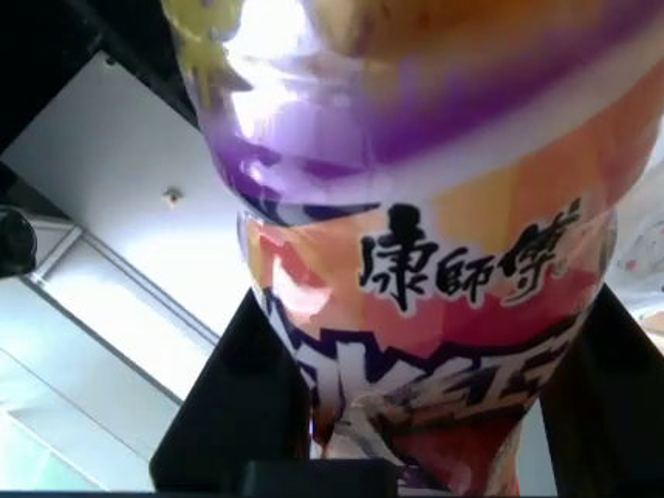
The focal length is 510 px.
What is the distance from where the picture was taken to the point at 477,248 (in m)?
0.060

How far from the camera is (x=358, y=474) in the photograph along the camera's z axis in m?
0.063

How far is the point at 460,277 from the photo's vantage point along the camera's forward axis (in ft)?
0.205

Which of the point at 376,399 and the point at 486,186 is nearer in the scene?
the point at 486,186

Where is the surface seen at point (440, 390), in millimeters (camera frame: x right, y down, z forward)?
(16, 21, 75)

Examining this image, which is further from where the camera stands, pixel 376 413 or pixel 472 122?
pixel 376 413

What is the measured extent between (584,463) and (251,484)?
52 millimetres

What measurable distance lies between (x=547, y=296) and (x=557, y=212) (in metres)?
0.014

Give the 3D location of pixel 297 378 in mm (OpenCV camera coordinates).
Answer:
(-5, 21, 84)

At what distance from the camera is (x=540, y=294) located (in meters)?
0.066

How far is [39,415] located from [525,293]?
3.060 metres

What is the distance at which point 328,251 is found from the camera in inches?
2.48

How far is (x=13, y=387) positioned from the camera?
2.651 metres

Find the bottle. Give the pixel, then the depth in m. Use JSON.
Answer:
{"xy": [429, 195], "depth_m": 0.056}

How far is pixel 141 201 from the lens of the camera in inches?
122.73

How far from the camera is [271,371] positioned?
0.276 ft

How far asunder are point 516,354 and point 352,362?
0.024 metres
